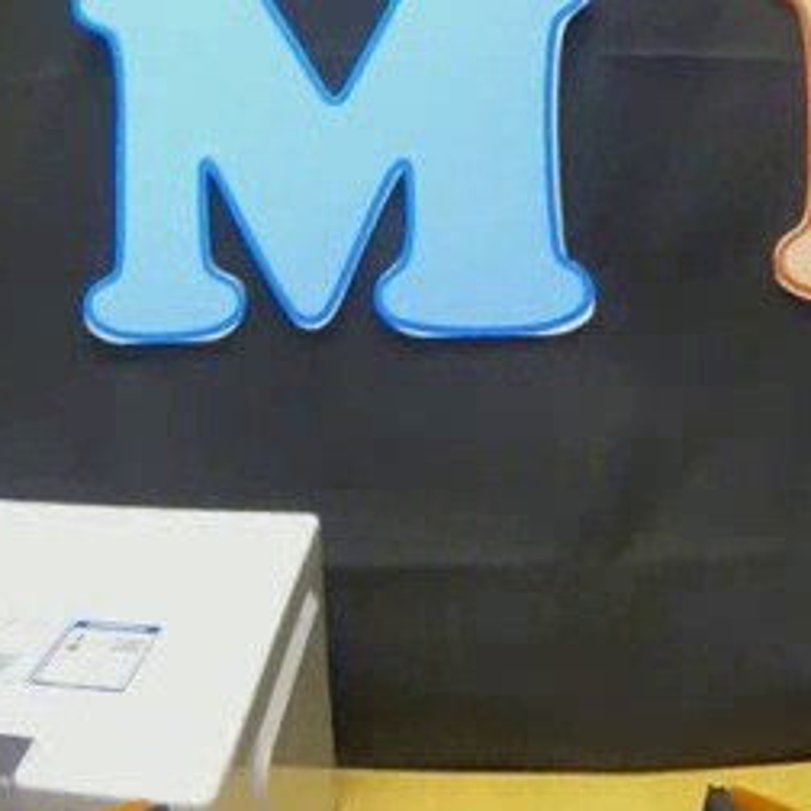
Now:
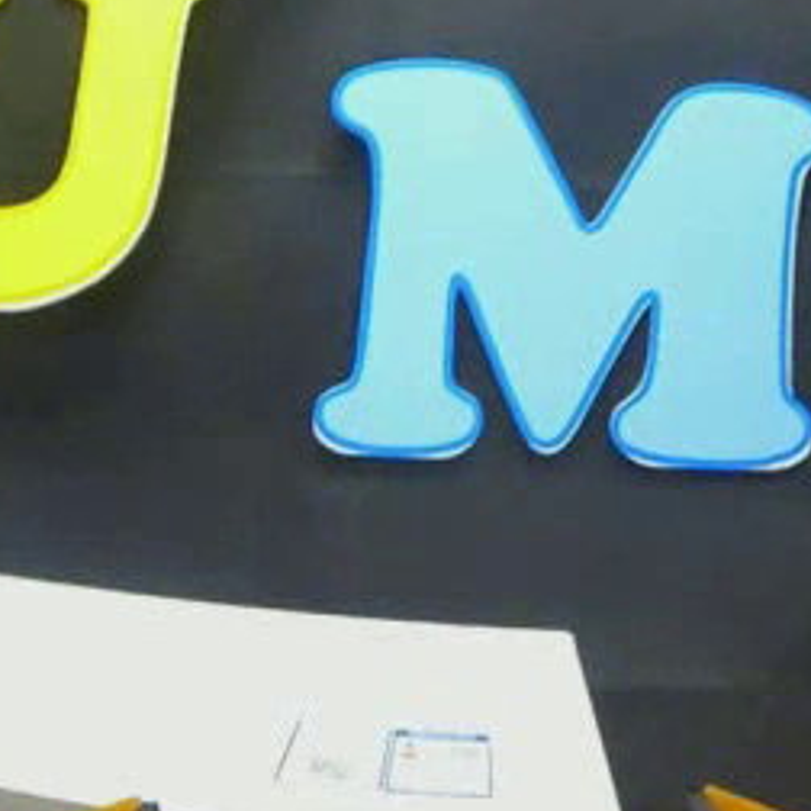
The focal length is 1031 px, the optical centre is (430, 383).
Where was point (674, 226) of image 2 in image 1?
[424, 90]
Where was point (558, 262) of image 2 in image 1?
[306, 136]
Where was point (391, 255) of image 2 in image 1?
[140, 146]
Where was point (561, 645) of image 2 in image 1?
[304, 527]
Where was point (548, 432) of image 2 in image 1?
[312, 308]
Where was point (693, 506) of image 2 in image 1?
[473, 377]
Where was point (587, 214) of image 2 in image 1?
[332, 86]
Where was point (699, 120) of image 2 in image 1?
out of view
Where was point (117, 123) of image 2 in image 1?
out of view
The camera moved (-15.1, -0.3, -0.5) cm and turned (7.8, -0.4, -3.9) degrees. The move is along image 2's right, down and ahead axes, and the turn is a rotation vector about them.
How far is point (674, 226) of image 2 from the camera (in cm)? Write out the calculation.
Same point in image 1: (424, 90)
Lens distortion: too large to triangulate
Depth by eye ≈ 66.4 cm
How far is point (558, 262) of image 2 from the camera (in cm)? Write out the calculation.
Same point in image 1: (306, 136)
Lens distortion: too large to triangulate
Depth by eye ≈ 66.6 cm
